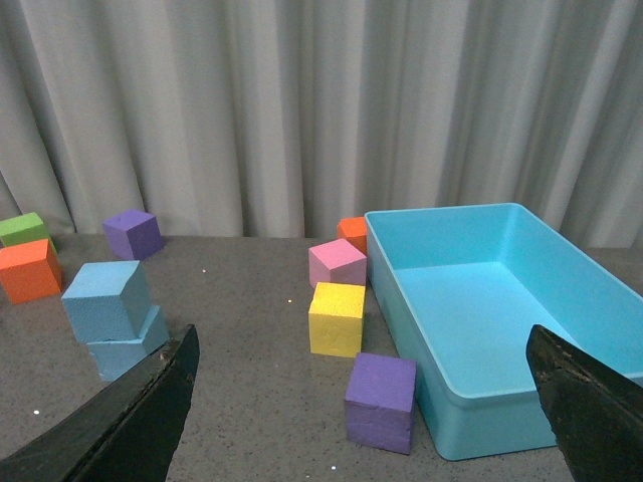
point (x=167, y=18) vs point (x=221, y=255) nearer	point (x=167, y=18)
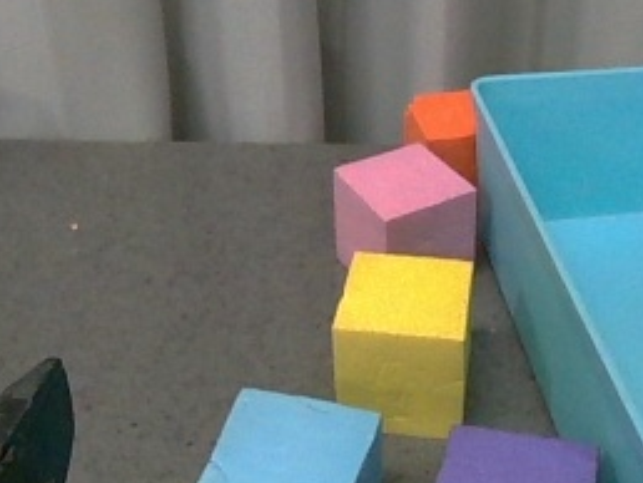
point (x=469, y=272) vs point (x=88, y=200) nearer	point (x=469, y=272)
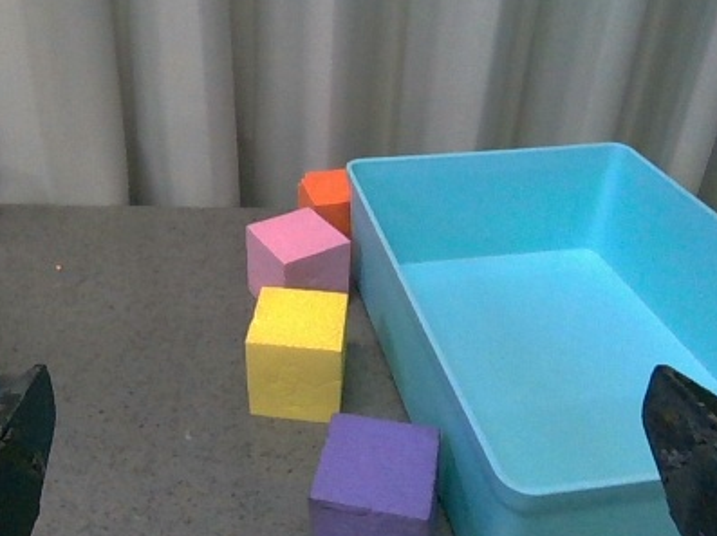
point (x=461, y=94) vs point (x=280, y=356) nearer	point (x=280, y=356)
